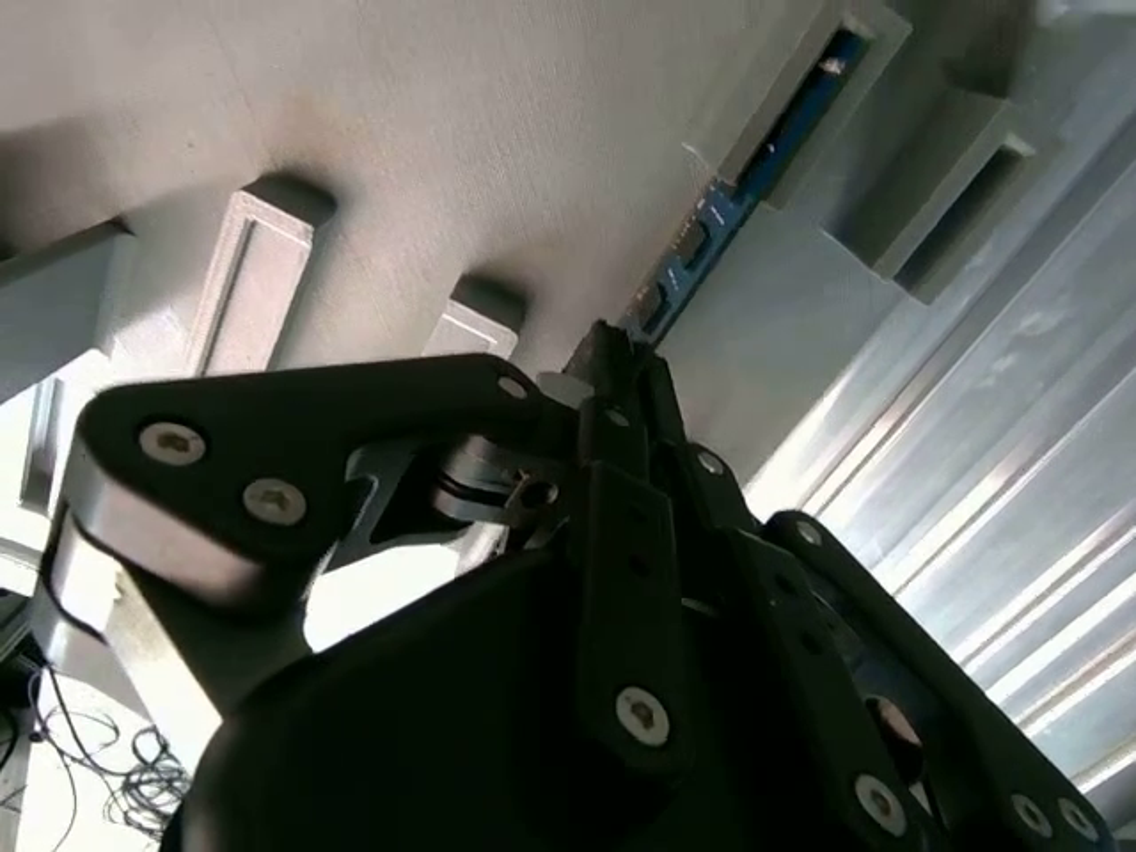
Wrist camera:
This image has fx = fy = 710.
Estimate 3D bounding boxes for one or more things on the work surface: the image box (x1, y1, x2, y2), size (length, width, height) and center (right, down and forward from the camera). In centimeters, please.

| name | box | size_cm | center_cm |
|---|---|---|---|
| gray plastic slot holder | [836, 87, 1054, 304] | [3.4, 1.7, 2.7] | [7.0, -4.6, 13.6] |

